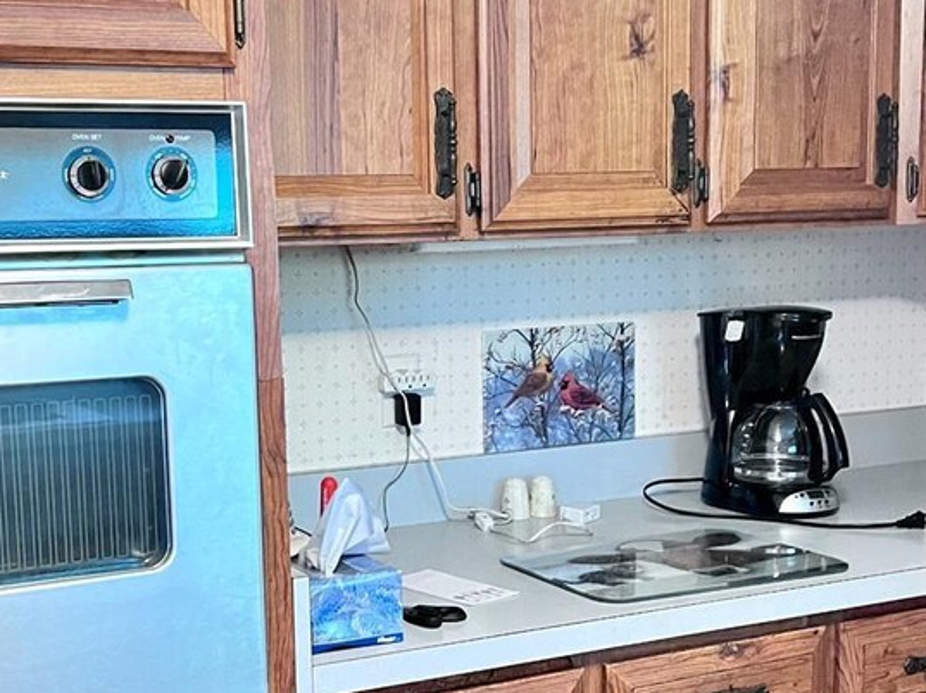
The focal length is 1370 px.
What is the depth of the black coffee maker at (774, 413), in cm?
236.3
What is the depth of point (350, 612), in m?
1.643
